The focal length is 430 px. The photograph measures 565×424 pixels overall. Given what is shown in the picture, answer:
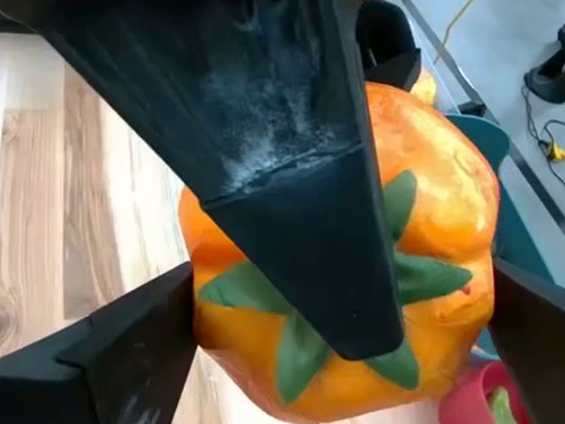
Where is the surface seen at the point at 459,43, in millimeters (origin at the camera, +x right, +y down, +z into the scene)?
(915, -870, 2165)

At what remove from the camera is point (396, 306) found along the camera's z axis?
7.4cm

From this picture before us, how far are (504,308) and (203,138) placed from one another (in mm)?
74

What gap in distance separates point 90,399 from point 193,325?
3.7 cm

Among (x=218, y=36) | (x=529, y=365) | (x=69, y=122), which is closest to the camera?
(x=218, y=36)

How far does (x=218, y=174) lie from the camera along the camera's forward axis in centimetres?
6.7

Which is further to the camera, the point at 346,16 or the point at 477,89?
the point at 477,89

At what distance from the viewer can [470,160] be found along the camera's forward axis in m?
0.090

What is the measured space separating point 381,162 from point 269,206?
30 millimetres

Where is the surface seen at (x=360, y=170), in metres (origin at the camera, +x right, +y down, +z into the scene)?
(0.012, -0.006, 0.065)

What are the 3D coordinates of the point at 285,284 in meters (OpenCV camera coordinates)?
(0.001, 0.012, 0.073)

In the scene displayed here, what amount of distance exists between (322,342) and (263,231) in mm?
30

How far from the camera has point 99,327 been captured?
0.072 meters

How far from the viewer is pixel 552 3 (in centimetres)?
277.8

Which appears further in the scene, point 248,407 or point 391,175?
point 248,407

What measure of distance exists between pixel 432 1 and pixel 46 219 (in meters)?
2.532

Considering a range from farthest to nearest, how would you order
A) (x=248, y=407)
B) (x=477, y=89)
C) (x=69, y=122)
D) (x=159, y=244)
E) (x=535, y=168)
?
(x=477, y=89) → (x=535, y=168) → (x=69, y=122) → (x=159, y=244) → (x=248, y=407)

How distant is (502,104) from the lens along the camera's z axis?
195.6cm

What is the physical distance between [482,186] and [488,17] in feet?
9.279

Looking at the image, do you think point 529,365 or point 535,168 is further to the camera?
point 535,168

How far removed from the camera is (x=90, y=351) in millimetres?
64

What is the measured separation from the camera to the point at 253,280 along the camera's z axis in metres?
0.091

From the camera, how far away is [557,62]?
6.782 ft
